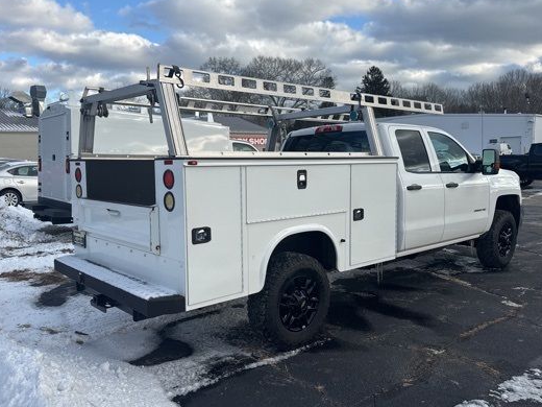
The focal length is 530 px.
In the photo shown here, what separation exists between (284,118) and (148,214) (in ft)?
11.4

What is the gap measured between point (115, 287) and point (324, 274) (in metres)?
1.84

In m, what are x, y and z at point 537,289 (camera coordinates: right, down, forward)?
(3.41, 1.10, 6.87)

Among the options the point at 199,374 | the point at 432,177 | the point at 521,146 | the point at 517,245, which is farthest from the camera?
the point at 521,146

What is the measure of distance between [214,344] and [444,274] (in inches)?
158

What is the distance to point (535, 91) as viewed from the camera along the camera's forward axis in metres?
76.7

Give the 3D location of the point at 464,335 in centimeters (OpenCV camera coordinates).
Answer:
(188, 128, 521)

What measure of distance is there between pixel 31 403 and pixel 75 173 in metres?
2.62

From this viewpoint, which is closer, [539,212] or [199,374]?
[199,374]

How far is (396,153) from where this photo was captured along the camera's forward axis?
5797 millimetres

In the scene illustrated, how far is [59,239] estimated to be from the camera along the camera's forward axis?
10.5 m

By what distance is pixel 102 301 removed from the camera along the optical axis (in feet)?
15.0

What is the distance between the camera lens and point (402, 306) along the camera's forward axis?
242 inches

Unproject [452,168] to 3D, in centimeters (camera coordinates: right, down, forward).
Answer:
(228, -44, 671)

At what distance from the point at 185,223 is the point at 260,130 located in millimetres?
37361

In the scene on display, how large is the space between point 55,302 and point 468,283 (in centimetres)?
521

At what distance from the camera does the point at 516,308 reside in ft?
19.9

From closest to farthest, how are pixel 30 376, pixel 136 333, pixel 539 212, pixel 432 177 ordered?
pixel 30 376, pixel 136 333, pixel 432 177, pixel 539 212

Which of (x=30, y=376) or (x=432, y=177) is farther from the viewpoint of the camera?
(x=432, y=177)

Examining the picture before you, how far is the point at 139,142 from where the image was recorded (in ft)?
33.0

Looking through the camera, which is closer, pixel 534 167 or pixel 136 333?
pixel 136 333

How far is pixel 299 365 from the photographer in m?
4.46

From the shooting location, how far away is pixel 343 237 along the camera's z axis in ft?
16.6
